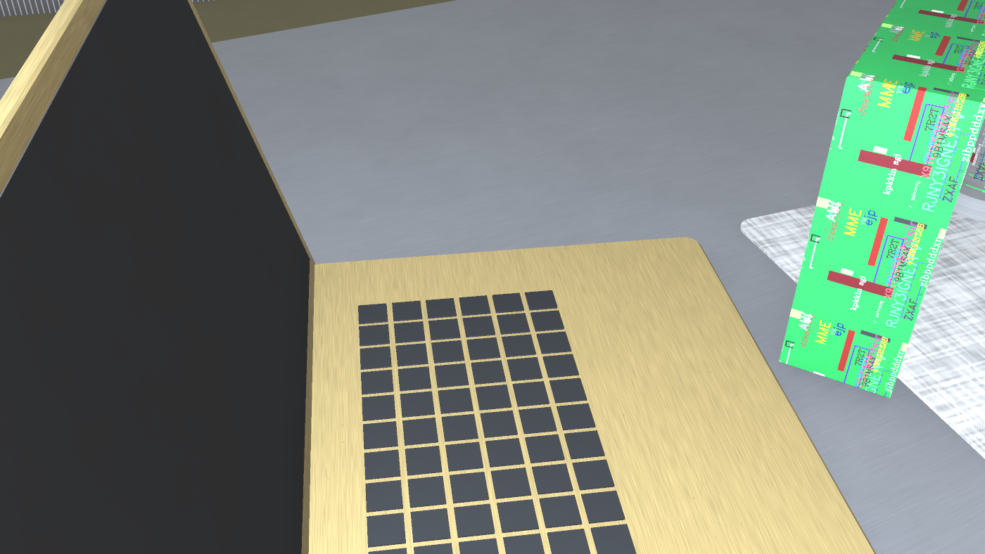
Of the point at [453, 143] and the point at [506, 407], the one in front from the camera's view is the point at [506, 407].
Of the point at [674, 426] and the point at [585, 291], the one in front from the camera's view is the point at [674, 426].
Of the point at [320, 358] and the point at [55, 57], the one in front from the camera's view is the point at [55, 57].
